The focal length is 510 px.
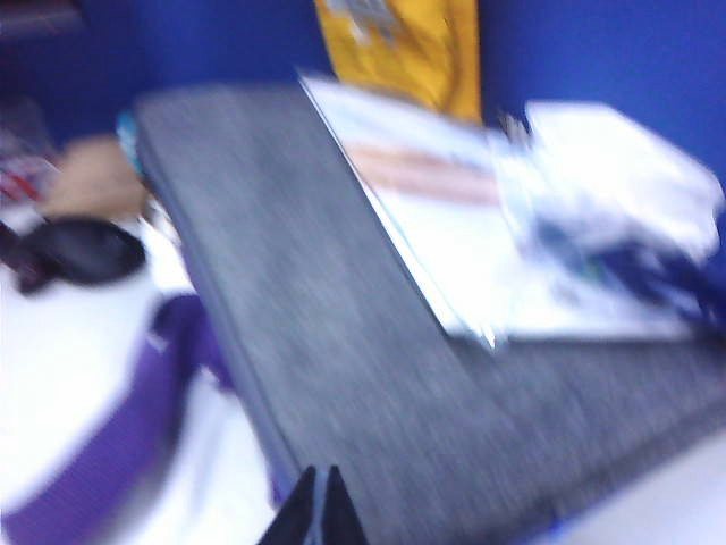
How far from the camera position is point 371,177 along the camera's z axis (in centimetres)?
25.9

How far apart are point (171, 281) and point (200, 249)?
0.08 m

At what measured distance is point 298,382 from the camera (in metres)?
0.19

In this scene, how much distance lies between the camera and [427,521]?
14.6 cm

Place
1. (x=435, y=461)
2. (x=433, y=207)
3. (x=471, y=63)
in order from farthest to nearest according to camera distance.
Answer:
(x=471, y=63) > (x=433, y=207) > (x=435, y=461)

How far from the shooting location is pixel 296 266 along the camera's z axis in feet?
0.78

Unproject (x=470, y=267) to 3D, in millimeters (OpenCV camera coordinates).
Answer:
(41, -1, 211)

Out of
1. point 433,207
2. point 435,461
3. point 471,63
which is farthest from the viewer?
point 471,63

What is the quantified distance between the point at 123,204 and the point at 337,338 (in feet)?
1.18

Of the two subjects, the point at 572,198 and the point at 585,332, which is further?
the point at 572,198

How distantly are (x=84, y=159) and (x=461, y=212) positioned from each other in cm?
46.2

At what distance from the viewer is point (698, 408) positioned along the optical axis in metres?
0.19

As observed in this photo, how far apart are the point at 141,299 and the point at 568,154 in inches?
12.39

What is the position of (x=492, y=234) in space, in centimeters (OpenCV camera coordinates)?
(5.8, -1.7, 24.4)

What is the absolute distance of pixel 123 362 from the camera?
12.57 inches

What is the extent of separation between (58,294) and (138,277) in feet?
0.19

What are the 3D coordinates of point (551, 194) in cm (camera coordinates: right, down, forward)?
(10.4, -4.3, 29.4)

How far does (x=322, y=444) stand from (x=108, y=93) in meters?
0.58

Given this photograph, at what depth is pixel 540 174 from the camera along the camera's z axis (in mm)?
322

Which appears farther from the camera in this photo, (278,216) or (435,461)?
(278,216)

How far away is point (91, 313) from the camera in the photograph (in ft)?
1.20

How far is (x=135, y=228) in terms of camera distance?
1.490 feet

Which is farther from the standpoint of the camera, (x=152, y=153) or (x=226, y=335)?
(x=152, y=153)
